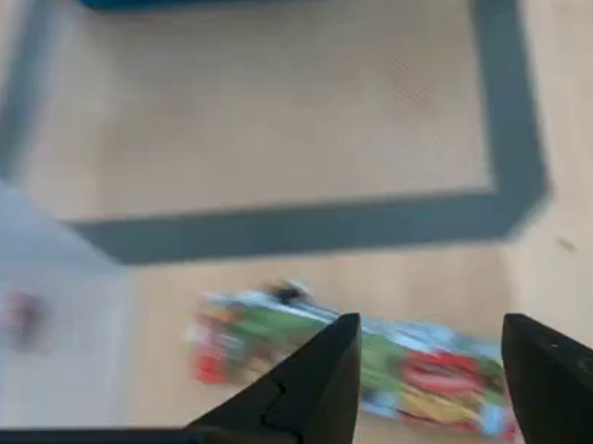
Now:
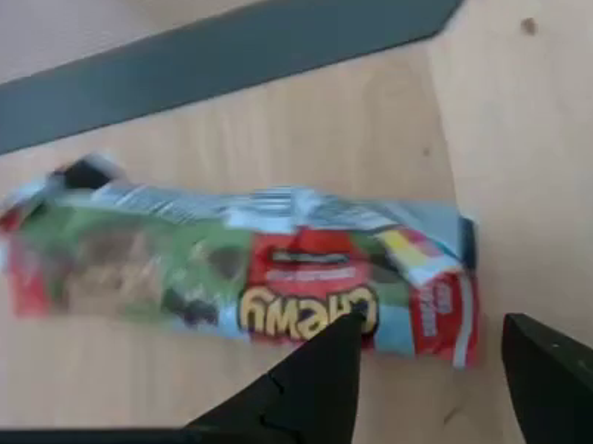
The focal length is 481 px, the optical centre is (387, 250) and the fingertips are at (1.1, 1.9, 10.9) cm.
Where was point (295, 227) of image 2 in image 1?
[433, 349]
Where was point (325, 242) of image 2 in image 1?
[453, 361]
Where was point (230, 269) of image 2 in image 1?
[392, 370]
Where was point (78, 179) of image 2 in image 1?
[278, 295]
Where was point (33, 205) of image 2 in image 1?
[248, 309]
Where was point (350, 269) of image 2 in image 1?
[467, 379]
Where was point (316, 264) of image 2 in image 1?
[445, 374]
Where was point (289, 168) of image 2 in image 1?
[417, 308]
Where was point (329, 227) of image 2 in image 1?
[457, 352]
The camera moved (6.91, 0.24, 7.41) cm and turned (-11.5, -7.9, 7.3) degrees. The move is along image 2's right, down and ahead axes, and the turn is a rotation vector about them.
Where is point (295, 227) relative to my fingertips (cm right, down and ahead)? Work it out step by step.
Same point in image 1: (433, 349)
Lens distortion: small
With the camera's turn undone = (433, 349) rotated by (11.5, 7.9, -7.3) degrees = (506, 241)
Parallax in x = 506 - 295 = 211 px
Pixels from centre = 506 - 387 = 119 px
Depth = (focal length * move right - pixels from centre * move ahead) / parallax = (481 * 6.91 - 119 * 7.41) / 211 = (3323.71 - 881.79) / 211 = 2441.92 / 211 = 11.6 cm
Right of the camera = (x - centre x) * depth / focal length = (295 - 387) * 11.6 / 481 = -2.2 cm
Down from the camera = (y - centre y) * depth / focal length = (227 - 250) * 11.6 / 481 = -0.6 cm
From the fingertips = (right, down, depth) - fingertips = (-2.2, -0.6, 11.6) - (1.1, 1.9, 10.9) = (-3.3, -2.5, 0.7) cm
Between the fingers? no
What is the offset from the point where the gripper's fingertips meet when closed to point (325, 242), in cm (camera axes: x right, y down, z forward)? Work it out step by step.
Same point in image 1: (453, 361)
Lens distortion: small
With the camera's turn undone = (453, 361) rotated by (11.5, 7.9, -7.3) degrees = (528, 251)
Parallax in x = 528 - 325 = 203 px
Pixels from centre = 528 - 387 = 141 px
Depth = (focal length * move right - pixels from centre * move ahead) / parallax = (481 * 6.91 - 141 * 7.41) / 203 = (3323.71 - 1044.81) / 203 = 2278.9 / 203 = 11.2 cm
Right of the camera = (x - centre x) * depth / focal length = (325 - 387) * 11.2 / 481 = -1.4 cm
Down from the camera = (y - centre y) * depth / focal length = (242 - 250) * 11.2 / 481 = -0.2 cm
From the fingertips = (right, down, depth) - fingertips = (-1.4, -0.2, 11.2) - (1.1, 1.9, 10.9) = (-2.5, -2.1, 0.3) cm
Between the fingers? no
